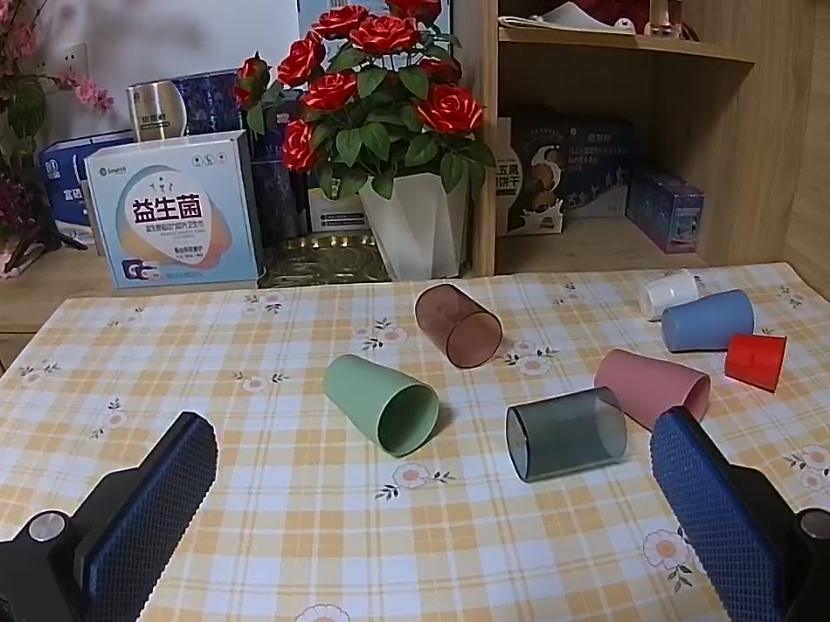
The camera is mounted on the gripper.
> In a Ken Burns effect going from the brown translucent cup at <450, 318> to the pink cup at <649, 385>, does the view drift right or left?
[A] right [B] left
[A]
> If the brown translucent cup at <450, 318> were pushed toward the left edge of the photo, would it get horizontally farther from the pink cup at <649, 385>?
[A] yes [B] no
[A]
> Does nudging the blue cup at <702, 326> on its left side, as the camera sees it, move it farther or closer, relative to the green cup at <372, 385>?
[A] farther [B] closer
[A]
